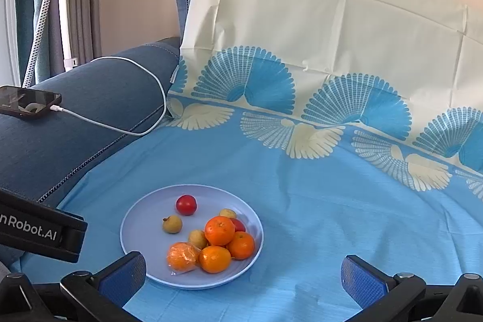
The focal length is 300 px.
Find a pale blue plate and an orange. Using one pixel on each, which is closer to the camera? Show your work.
Pale blue plate: pixel (140, 230), depth ≈ 40.6 cm
Orange: pixel (214, 259), depth ≈ 35.9 cm
Depths: 35.9 < 40.6
Closer: orange
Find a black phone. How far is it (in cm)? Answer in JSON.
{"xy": [15, 101], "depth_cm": 37.1}
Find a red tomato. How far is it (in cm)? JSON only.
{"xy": [185, 204], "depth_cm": 44.4}
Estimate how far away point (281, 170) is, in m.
0.570
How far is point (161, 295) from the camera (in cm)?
33.4
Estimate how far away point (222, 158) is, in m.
0.586
